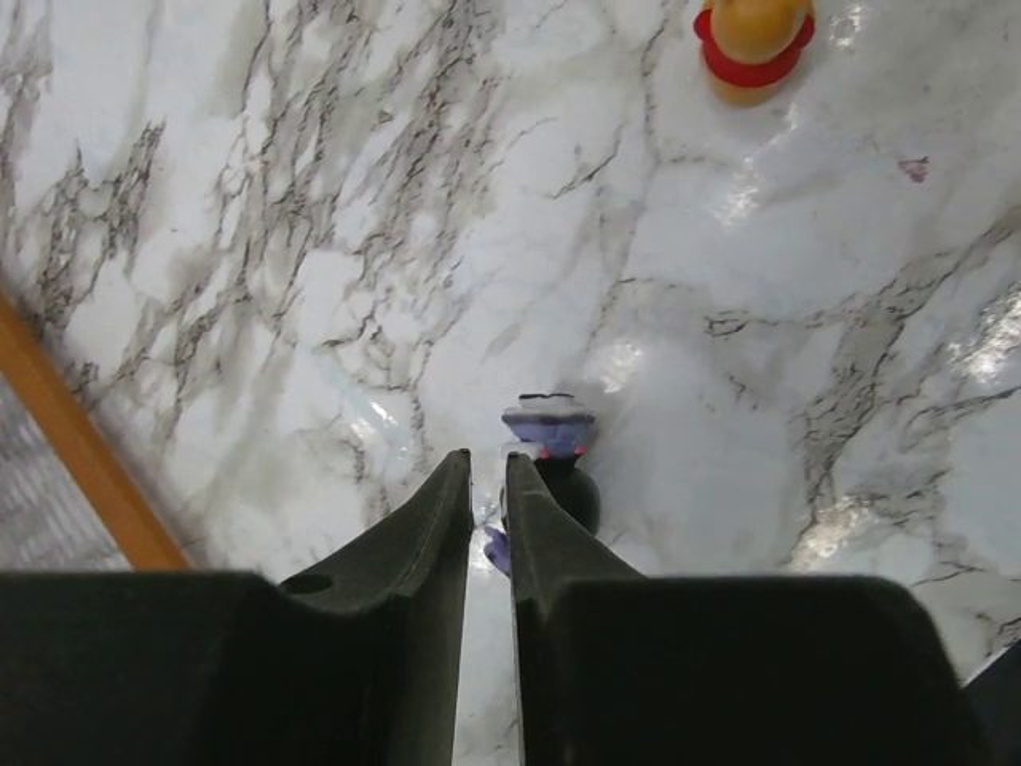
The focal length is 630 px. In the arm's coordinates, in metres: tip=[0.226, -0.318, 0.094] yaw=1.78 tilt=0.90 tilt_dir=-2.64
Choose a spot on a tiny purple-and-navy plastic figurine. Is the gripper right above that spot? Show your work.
Tiny purple-and-navy plastic figurine: pixel (551, 422)
Going straight down, the gripper lands at: (553, 444)
Offset right in the image ≈ -0.003 m
Offset up in the image ≈ 0.007 m
Image right, in the arm's axes = (cos(yaw), sin(yaw)) = (cos(1.78), sin(1.78)) = (-0.208, 0.978)
Image up, in the arm's axes = (-sin(yaw), cos(yaw)) = (-0.978, -0.208)
Move = offset right · image right + offset up · image up = -0.003 · (-0.208, 0.978) + 0.007 · (-0.978, -0.208) = (-0.006, -0.004) m
Goal = tip + move = (0.226, -0.318) + (-0.006, -0.004) = (0.220, -0.322) m
Length of the move = √((-0.006)² + (-0.004)²) = 0.007 m
Lined up (within 0.02 m)? 0.007 < 0.02, so yes
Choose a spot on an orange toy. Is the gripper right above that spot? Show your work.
Orange toy: pixel (753, 39)
Going straight down, the gripper lands at: (553, 444)
Offset right in the image ≈ 0.060 m
Offset up in the image ≈ 0.107 m
Image right, in the arm's axes = (cos(yaw), sin(yaw)) = (cos(1.78), sin(1.78)) = (-0.208, 0.978)
Image up, in the arm's axes = (-sin(yaw), cos(yaw)) = (-0.978, -0.208)
Move = offset right · image right + offset up · image up = 0.060 · (-0.208, 0.978) + 0.107 · (-0.978, -0.208) = (-0.117, 0.036) m
Goal = tip + move = (0.226, -0.318) + (-0.117, 0.036) = (0.109, -0.282) m
Length of the move = √((-0.117)² + 0.036²) = 0.122 m
Lined up (within 0.02 m)? 0.122 ≥ 0.02, so no
